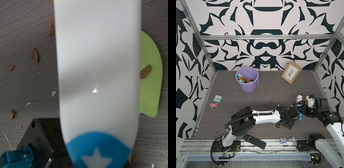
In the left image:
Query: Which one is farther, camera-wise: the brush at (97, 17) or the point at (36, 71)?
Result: The point at (36, 71) is further away.
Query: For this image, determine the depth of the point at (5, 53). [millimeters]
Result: 422 mm.
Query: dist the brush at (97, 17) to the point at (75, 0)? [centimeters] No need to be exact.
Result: Estimated: 1 cm.
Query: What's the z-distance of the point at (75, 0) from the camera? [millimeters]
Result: Looks like 63 mm.
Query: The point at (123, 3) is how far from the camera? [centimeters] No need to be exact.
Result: It's 6 cm away.
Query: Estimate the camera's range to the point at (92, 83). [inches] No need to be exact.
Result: I'd estimate 3 in.
